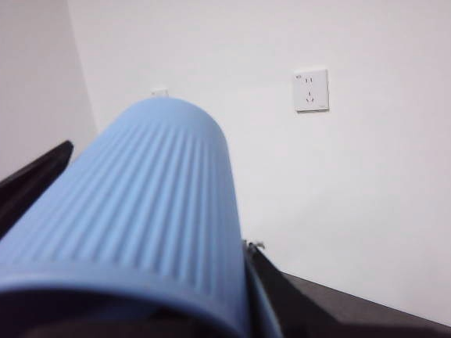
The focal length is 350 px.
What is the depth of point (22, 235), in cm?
8.4
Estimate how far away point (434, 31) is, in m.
0.601
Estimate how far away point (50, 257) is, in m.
0.075
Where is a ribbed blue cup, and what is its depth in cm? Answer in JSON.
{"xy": [137, 224], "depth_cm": 8.9}
